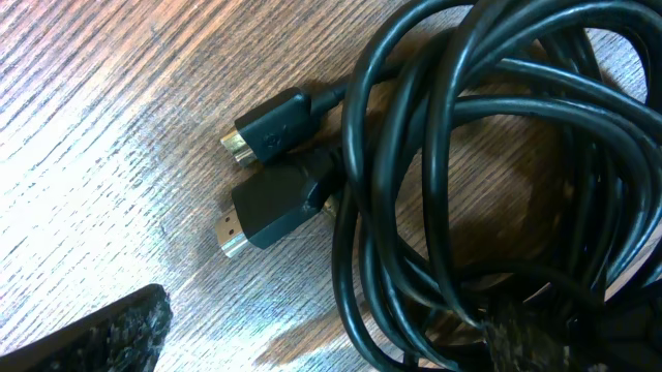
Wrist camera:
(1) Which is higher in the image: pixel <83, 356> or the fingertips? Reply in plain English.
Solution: The fingertips are higher in the image.
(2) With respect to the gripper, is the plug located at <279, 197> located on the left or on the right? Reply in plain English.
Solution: My answer: left.
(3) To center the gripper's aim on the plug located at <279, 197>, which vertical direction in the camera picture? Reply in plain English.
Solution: Up, in the image.
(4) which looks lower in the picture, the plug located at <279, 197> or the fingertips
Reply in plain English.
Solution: In the picture, the fingertips appear lower than the plug located at <279, 197>.
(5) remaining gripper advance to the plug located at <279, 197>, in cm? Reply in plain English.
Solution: Roughly 1.4cm.
